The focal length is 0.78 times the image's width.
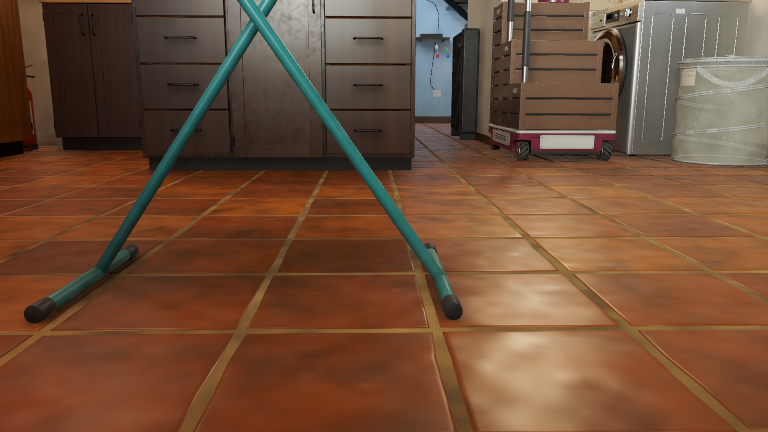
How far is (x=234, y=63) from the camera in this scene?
103.2 centimetres

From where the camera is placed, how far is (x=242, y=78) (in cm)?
257.6

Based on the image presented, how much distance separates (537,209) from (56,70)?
305.3 centimetres

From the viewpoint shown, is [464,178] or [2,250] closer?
[2,250]

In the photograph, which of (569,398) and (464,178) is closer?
(569,398)

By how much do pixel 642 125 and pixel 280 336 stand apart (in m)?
2.998

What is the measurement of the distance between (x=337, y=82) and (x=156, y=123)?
31.74 inches

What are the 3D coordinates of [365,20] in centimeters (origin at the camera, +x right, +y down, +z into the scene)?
(-7.8, -82.9, 254.6)

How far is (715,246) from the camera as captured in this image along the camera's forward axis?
1358 mm

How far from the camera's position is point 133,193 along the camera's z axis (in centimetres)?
207.3

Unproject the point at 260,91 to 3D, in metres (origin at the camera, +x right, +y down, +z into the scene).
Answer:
(-0.534, -0.538, 2.596)

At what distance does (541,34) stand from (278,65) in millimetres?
1667

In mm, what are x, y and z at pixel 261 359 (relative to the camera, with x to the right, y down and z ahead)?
(-158, 185, 773)

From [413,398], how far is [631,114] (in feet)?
9.954

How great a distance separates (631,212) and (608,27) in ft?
7.128

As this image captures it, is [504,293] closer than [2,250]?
Yes

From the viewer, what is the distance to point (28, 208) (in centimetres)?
179.6

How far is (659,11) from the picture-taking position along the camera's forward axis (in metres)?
3.196

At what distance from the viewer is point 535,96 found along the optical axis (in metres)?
3.030

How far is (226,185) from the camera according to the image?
2.262 meters

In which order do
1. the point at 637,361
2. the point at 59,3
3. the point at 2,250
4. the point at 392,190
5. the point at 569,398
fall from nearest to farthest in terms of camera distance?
the point at 569,398
the point at 637,361
the point at 2,250
the point at 392,190
the point at 59,3

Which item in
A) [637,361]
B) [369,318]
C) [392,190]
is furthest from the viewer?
[392,190]

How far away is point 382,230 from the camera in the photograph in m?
1.512
